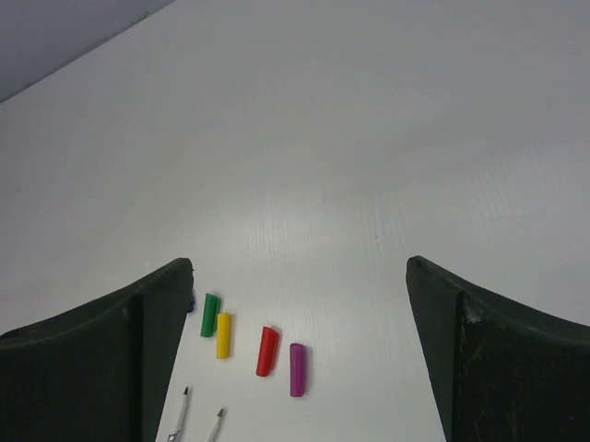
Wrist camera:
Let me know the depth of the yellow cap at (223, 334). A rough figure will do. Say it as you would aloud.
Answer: Thirty-four centimetres
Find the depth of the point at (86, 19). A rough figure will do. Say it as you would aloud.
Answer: Fifty-eight centimetres
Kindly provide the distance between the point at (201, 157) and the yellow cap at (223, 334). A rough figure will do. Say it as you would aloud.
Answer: Twenty centimetres
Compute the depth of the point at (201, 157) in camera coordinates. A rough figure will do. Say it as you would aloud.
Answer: Forty-two centimetres
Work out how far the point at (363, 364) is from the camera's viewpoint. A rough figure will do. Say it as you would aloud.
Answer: Twenty-eight centimetres
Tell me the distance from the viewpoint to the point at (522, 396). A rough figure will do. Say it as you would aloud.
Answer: Seven centimetres
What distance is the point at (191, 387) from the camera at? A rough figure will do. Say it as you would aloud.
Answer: Thirty-five centimetres
